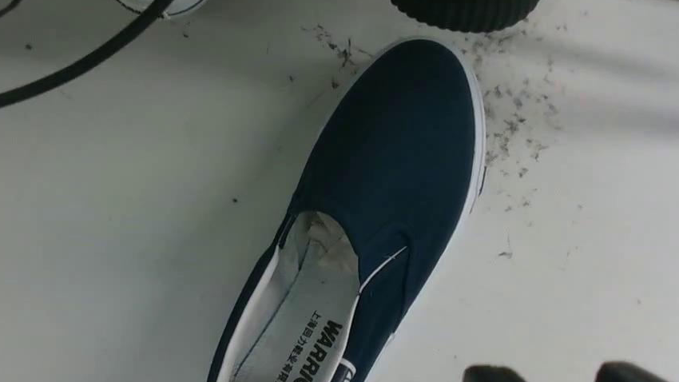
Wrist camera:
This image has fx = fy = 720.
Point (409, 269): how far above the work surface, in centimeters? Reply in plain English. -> It's 4.3 cm up.
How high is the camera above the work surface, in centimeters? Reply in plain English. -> It's 40.4 cm up.
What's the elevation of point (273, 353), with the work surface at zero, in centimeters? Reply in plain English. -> Its height is 1.9 cm.
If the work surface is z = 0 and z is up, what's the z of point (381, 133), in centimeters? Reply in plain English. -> It's 6.9 cm up.
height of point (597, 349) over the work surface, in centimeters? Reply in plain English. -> It's 0.0 cm up.
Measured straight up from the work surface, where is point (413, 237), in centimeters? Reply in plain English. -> It's 4.8 cm up.
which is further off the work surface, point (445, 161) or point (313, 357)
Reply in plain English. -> It's point (445, 161).
